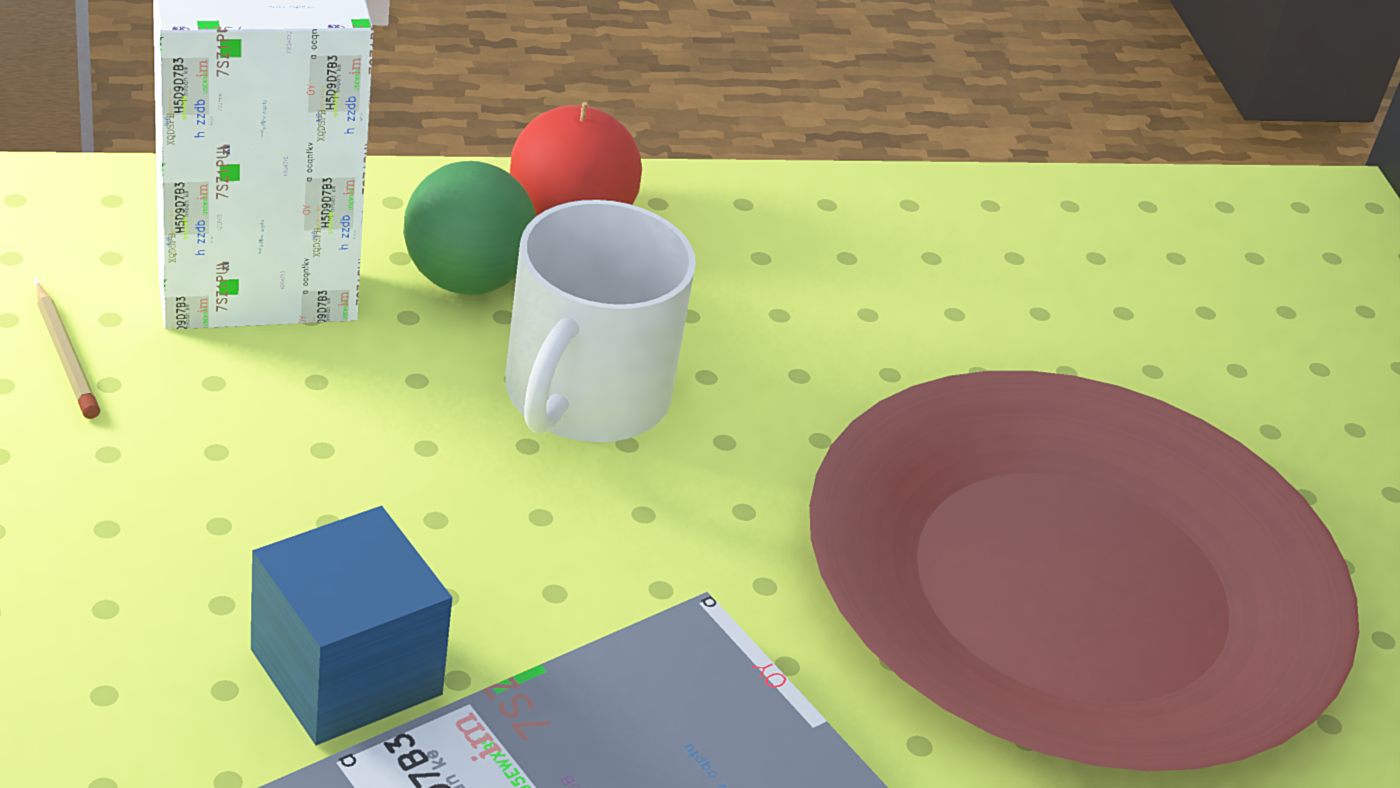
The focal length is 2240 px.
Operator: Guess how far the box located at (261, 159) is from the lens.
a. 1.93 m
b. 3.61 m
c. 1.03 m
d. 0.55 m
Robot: c. 1.03 m
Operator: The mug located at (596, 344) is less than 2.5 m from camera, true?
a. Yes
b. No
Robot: a. Yes
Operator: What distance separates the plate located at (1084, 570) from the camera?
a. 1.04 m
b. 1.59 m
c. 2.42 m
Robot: a. 1.04 m
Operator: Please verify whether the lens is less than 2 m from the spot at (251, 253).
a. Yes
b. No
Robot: a. Yes
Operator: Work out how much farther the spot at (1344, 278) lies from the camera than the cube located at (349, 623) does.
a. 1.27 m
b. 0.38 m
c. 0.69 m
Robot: b. 0.38 m
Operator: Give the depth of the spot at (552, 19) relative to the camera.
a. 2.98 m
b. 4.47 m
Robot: a. 2.98 m
